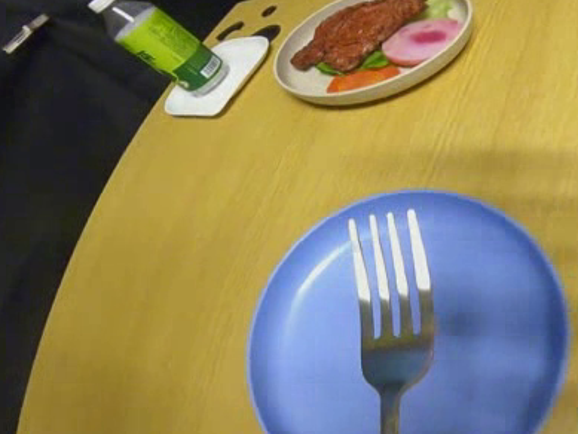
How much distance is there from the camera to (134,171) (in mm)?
604

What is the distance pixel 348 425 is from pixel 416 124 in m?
0.268

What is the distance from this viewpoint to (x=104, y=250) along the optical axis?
21.72 inches

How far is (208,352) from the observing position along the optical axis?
1.213ft

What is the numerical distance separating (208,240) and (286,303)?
0.139m

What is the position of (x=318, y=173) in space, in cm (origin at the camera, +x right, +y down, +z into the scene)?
(2.3, -4.3, 40.9)

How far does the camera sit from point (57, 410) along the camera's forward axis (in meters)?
0.468

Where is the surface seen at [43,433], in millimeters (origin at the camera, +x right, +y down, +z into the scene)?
(-305, 256, 469)

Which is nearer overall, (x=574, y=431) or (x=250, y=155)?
(x=574, y=431)

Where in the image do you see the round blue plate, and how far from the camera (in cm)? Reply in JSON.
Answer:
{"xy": [489, 355], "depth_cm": 24.4}

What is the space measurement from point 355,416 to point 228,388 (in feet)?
0.371

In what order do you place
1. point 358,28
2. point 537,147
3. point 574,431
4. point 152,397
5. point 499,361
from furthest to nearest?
point 358,28 > point 152,397 > point 537,147 > point 499,361 > point 574,431

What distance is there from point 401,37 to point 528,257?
0.294 m

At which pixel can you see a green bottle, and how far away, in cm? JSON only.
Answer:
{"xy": [161, 42], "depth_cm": 50.8}

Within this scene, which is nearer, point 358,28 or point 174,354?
point 174,354

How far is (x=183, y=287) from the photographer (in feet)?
1.408

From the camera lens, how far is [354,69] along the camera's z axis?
44.2cm

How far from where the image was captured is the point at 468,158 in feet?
1.101

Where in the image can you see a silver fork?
(391,308)

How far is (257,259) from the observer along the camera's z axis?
39.3 centimetres
